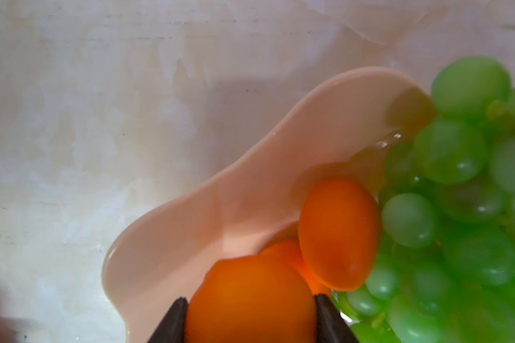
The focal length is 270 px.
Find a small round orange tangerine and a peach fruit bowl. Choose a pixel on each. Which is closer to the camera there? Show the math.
Small round orange tangerine: at (250, 328), depth ≈ 7.5 cm
Peach fruit bowl: at (163, 271), depth ≈ 12.2 cm
Comparison: 7.5 < 12.2
Closer: small round orange tangerine
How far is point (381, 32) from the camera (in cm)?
15.1
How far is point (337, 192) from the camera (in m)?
0.116
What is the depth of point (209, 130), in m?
0.160
